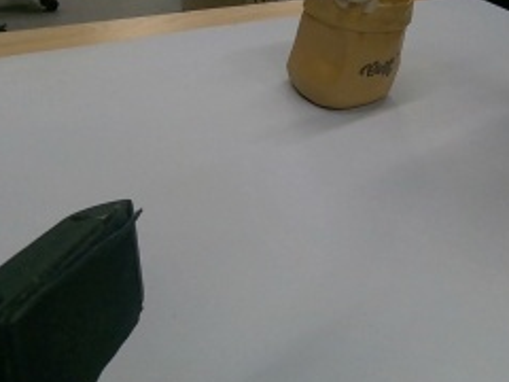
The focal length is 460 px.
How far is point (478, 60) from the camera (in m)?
0.469
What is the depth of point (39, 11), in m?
1.837
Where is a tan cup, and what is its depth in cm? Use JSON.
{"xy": [342, 64], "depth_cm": 31.6}
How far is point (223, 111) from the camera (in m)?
0.319
